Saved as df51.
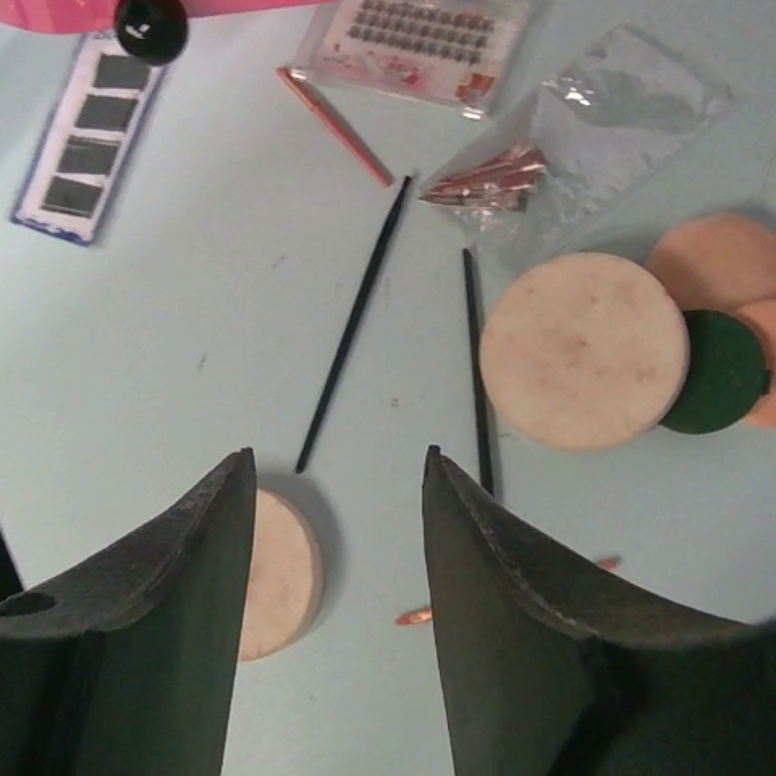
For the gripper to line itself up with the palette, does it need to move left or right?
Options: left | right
left
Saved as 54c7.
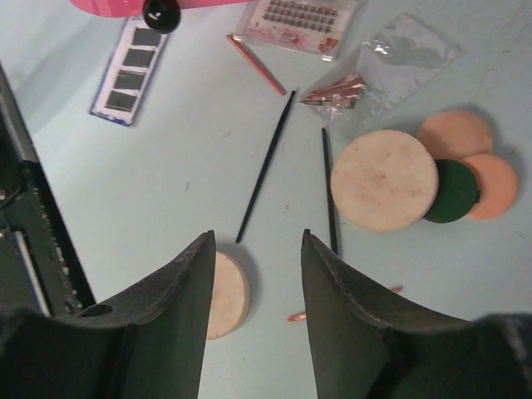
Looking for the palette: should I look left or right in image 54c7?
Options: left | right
left
